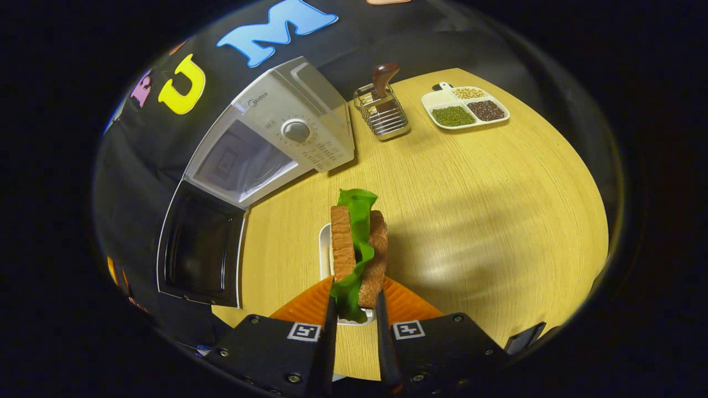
Judging by eye, the spot at pixel (244,310) is 33.2 centimeters from the camera.
Seen from the camera, the spot at pixel (283,288) lies further off than the spot at pixel (458,213) by about 10.0 centimeters.
The direct distance between the spot at pixel (458,213) and the spot at pixel (391,244) works out to 10.1 centimeters.
Comparing the spot at pixel (391,244) with the spot at pixel (245,163), the nearer to the camera is the spot at pixel (391,244).
Along the optical axis, the spot at pixel (276,132) is offset behind the spot at pixel (268,99) by 5.8 centimeters.
The vector from the spot at pixel (244,310) to the spot at pixel (268,99) has a length of 56.0 centimeters.
In the real scene, the spot at pixel (283,288) and the spot at pixel (245,163) are separated by 33.0 centimeters, point to point.
